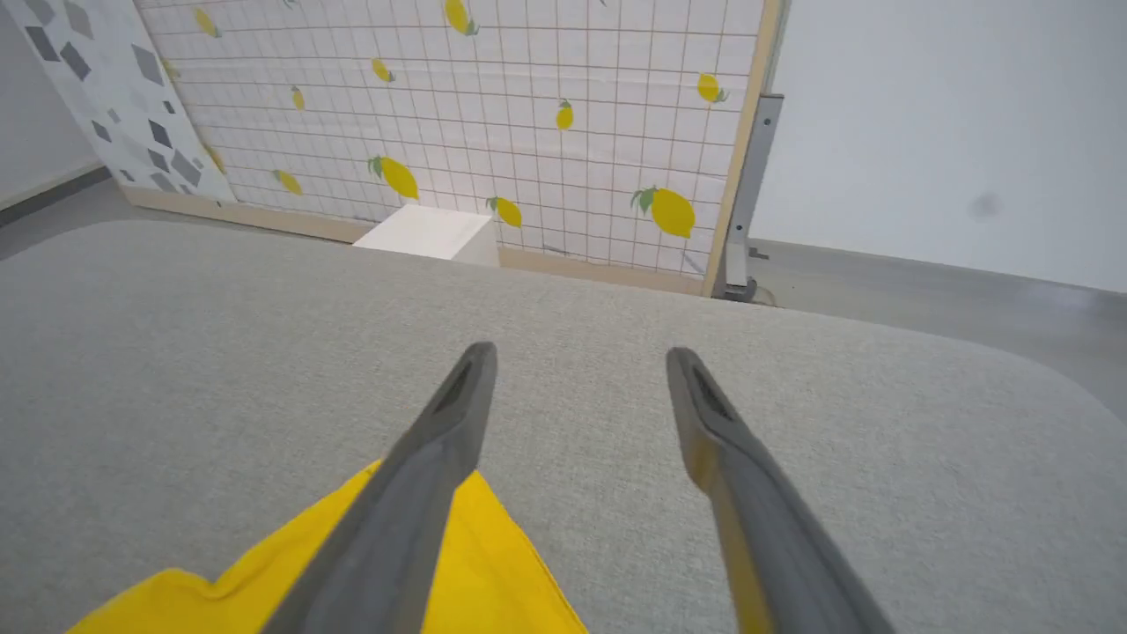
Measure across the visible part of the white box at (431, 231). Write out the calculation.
Real size ~ 24.5 cm
Endpoints: (377, 224), (495, 241)
Size in the image = sqrt((495 - 377)**2 + (241 - 224)**2) = 119 px
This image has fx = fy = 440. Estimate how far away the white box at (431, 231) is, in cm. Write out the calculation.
Distance = focal length * real size / size in the image = 440 * 24.5 / 119 = 90.6 cm
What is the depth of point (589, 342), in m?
0.307
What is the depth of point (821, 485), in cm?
22.1
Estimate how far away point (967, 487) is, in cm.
22.1
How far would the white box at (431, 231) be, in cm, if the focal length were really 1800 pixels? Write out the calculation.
Distance = focal length * real size / size in the image = 1800 * 24.5 / 119 = 370.6 cm
